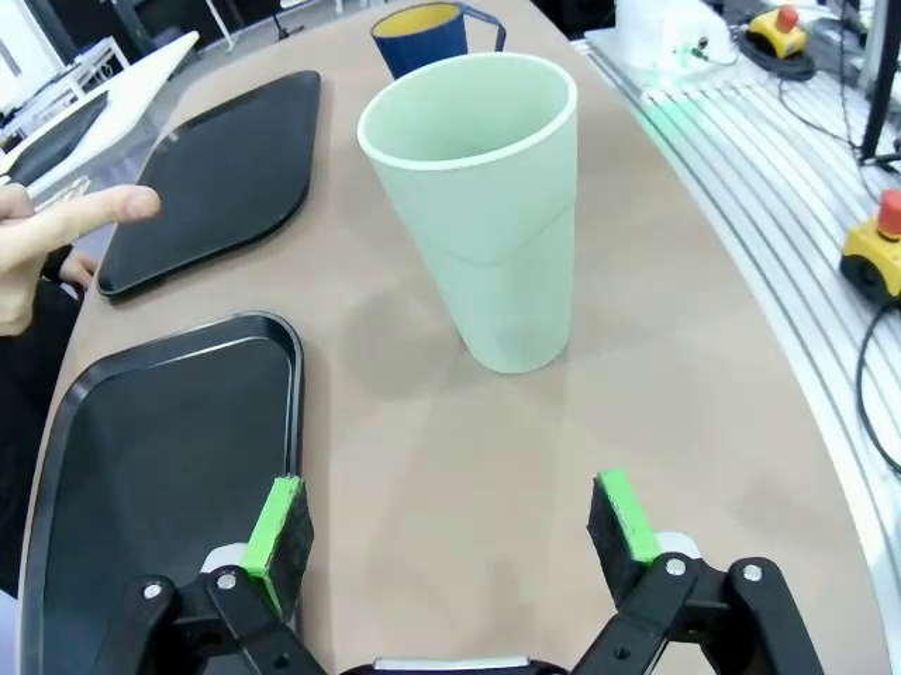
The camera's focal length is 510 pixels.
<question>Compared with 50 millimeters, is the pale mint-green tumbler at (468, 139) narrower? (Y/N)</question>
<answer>N</answer>
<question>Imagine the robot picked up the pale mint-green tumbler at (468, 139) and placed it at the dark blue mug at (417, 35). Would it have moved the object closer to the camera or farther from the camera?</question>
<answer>Farther</answer>
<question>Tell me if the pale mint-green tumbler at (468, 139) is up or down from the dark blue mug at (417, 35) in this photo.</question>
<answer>Down</answer>
